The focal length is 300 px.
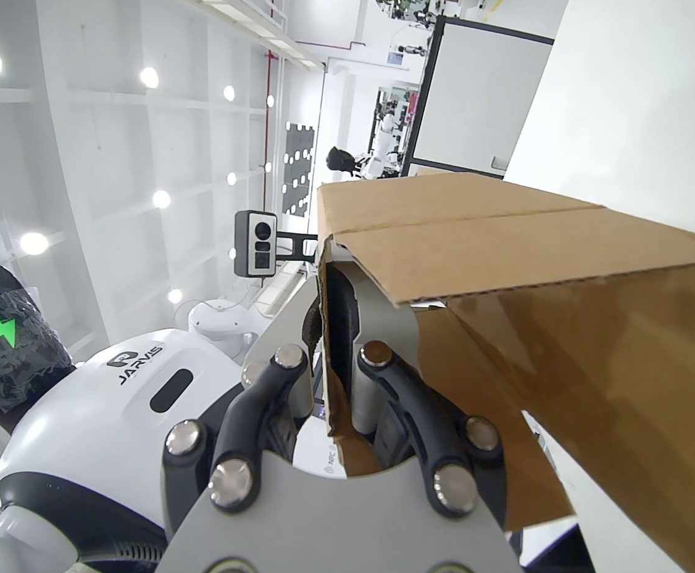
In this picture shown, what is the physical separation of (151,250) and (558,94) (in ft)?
18.50

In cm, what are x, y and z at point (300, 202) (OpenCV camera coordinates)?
(-132.2, -230.4, 812.8)

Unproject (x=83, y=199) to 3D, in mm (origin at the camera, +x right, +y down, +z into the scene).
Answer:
(-3059, -1002, 3305)

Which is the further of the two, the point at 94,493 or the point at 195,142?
the point at 195,142

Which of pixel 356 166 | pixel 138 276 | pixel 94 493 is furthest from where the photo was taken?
pixel 138 276

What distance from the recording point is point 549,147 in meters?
0.47

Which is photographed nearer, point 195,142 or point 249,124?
point 195,142

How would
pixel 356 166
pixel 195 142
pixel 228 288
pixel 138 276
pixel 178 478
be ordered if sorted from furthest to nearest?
pixel 228 288 > pixel 195 142 > pixel 138 276 > pixel 356 166 > pixel 178 478

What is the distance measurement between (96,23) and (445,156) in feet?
15.02

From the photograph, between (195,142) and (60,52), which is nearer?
(60,52)

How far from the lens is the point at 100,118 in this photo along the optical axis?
3395 mm

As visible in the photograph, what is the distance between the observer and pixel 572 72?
43.4 centimetres

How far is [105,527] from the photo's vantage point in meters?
0.29

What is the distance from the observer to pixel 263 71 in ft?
22.59

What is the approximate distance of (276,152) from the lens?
775.4cm

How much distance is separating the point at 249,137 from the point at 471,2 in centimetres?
513.9

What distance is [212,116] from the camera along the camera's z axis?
551.9 centimetres

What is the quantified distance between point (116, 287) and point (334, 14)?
7.32 metres

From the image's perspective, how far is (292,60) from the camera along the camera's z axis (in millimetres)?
7042

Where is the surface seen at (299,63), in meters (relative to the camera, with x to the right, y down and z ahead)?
(-1.243, -5.598, 7.167)

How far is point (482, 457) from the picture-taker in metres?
0.07

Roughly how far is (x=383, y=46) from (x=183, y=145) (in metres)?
5.07

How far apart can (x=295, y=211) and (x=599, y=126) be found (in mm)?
8258
